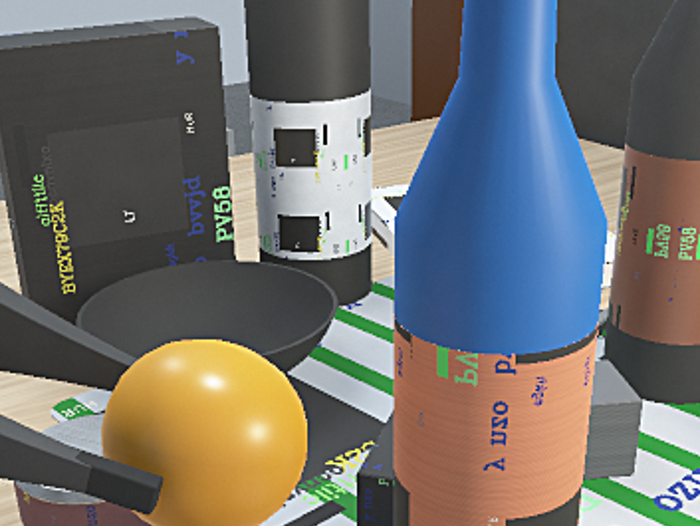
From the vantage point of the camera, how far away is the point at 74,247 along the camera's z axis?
0.708 metres

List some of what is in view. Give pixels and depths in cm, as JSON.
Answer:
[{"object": "bowl", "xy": [215, 308], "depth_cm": 72.9}, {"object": "bottle", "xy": [695, 157], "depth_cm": 57.0}]

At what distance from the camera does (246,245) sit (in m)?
0.907

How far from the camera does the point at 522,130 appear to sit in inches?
13.48

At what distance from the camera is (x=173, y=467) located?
300 mm
